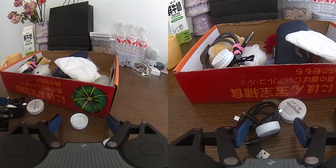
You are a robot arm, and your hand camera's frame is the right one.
**Question:** Looking at this picture, how long is the ribbed cap at pixel (x=268, y=128) in inches? Round it.
**Answer:** Somewhere around 1 inch.

**Question:** Not the pixel distance, the real one: how far is the red box at pixel (x=272, y=85) from the round white puck at pixel (x=292, y=110) in inches? Round it.
**Answer:** Looks like 2 inches.

**Question:** camera to the red box at pixel (x=272, y=85) distance pls
[inches] Round it.
**Answer:** Estimated at 7 inches.

**Question:** Quick one: depth of the ribbed cap at pixel (x=268, y=128) in inches? Round it.
**Answer:** Maybe 6 inches.

